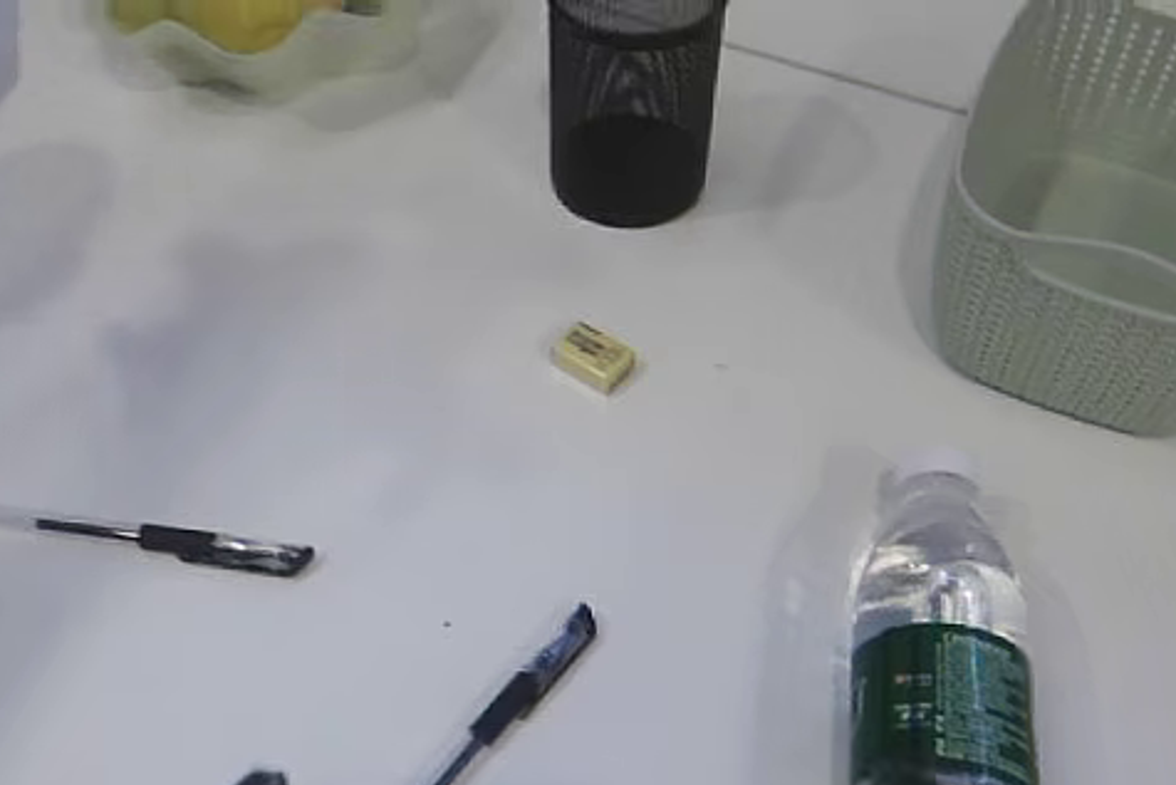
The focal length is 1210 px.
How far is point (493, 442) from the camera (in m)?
0.522
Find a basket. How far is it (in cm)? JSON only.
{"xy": [1159, 191], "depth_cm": 61.7}
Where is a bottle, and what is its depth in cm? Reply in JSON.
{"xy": [939, 669], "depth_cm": 39.5}
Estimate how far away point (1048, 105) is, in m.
0.611
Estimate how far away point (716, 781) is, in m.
0.434
